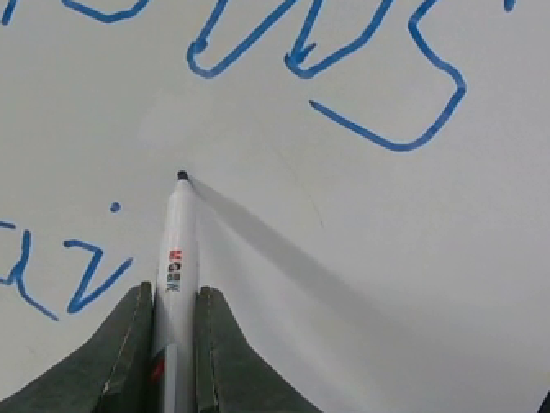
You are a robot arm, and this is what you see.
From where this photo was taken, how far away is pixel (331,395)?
roughly 21.3cm
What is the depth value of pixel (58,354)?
roughly 21.8cm
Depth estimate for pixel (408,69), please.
roughly 17.2cm
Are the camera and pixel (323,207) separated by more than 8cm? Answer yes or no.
yes
